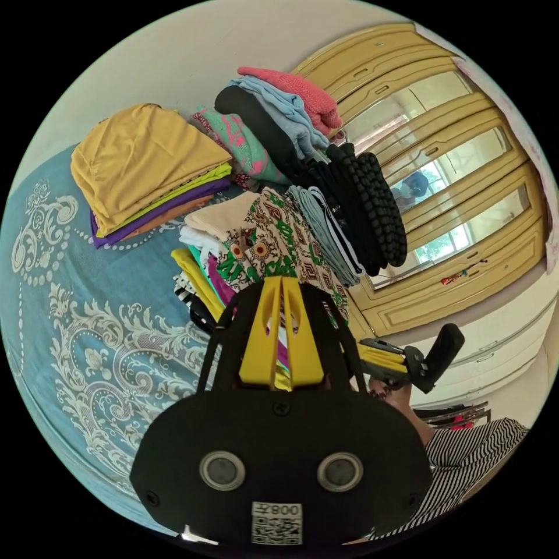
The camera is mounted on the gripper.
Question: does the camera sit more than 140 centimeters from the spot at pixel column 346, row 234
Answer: No

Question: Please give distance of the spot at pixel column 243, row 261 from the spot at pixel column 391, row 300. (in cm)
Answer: 151.5

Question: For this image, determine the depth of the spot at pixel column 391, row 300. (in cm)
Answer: 130.9

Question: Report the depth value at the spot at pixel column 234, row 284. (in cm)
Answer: 26.0

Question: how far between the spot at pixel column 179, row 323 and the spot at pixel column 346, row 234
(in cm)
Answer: 66.5

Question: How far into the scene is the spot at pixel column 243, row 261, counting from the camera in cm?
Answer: 26.3

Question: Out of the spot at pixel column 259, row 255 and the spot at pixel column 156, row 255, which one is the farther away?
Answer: spot at pixel column 156, row 255

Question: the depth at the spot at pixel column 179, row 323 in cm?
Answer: 35.4

